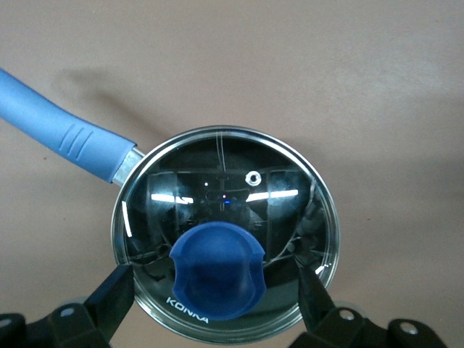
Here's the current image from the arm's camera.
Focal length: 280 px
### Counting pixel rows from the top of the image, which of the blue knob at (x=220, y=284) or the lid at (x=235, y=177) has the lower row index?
The lid.

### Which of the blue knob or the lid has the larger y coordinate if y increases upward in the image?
The lid.

